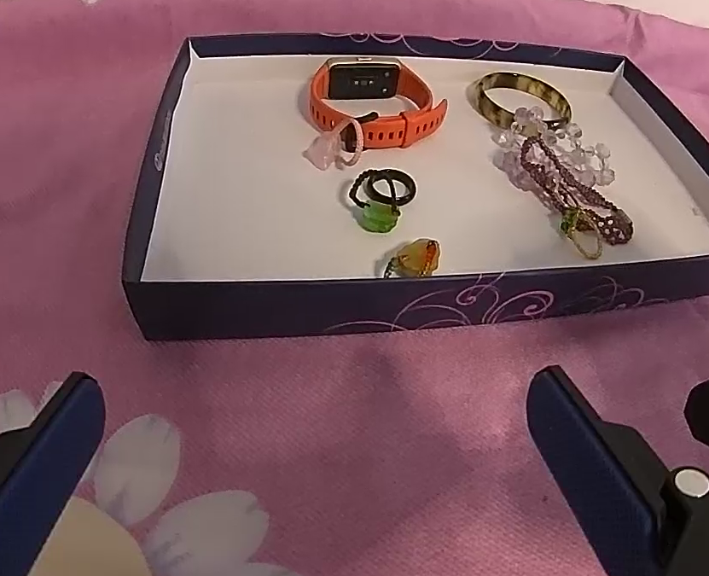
Please report how much more distance separates the camera from the point at 494,160 than from the point at 207,548. Report lengths in cm. Spell it out. Answer: Thirteen centimetres
depth of the point at 559,421
Report lengths in cm. Spell it out. Answer: Ten centimetres
What's the spatial distance between the point at 469,181 and the point at 571,407? Report lengths in cm. Spell it out. Answer: Seventeen centimetres
What distance separates the point at 207,548 from the point at 494,160? Report lengths in cm. Spell it out. Answer: Twenty-two centimetres
